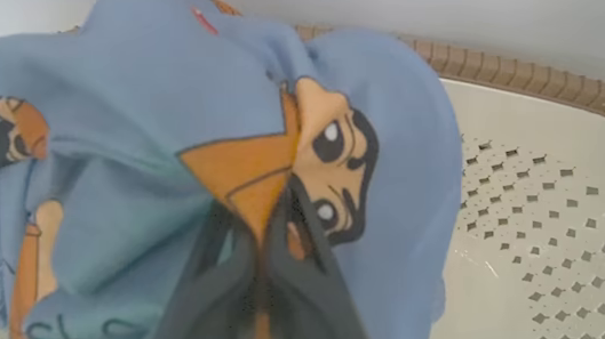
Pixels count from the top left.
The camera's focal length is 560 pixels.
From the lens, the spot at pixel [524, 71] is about 198 mm away.
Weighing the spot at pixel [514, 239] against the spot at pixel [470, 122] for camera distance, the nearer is the spot at pixel [470, 122].
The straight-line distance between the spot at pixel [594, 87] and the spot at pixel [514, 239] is 111 mm.
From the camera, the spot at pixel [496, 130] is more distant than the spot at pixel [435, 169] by 106 mm.
